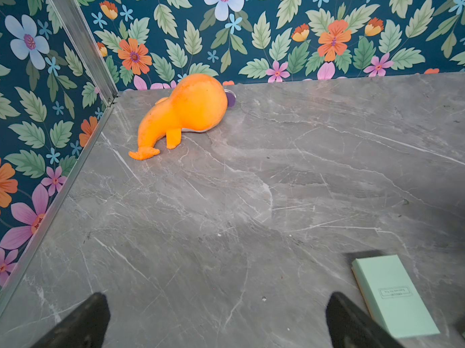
Gripper-view vertical move to the mint-green box at pixel (398, 310) = down
end effector tip to the orange plush toy at pixel (192, 110) distance = 38 centimeters
the mint-green box at pixel (398, 310) lateral offset from the gripper axis = 19 centimeters right
jaw tips to the mint-green box at pixel (398, 310) forward along the tool axis = 10 centimeters
